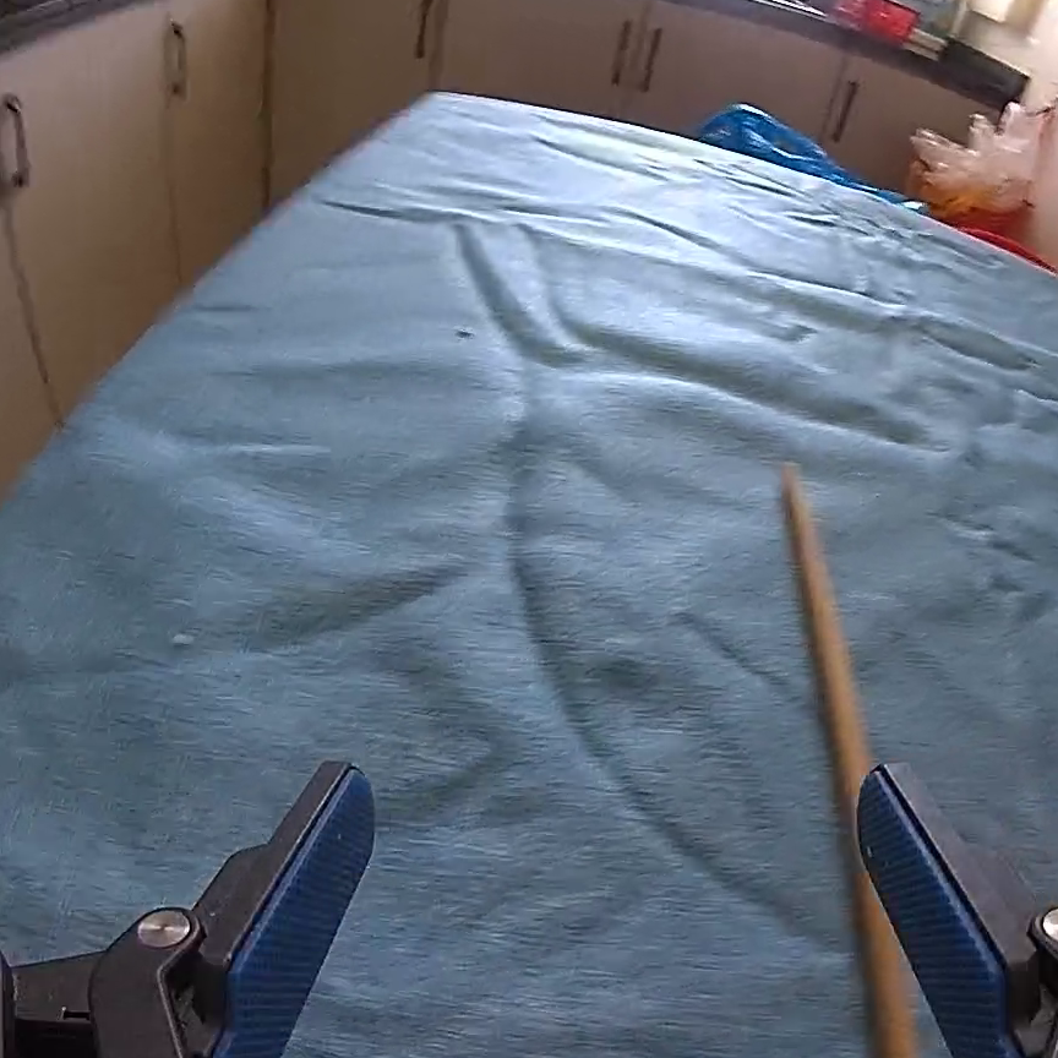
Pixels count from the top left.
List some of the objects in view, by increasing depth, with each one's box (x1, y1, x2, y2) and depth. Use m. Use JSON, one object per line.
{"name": "blue plastic bag", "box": [694, 104, 925, 211], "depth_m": 0.782}
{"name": "white plastic bag", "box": [911, 103, 1049, 223], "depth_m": 0.972}

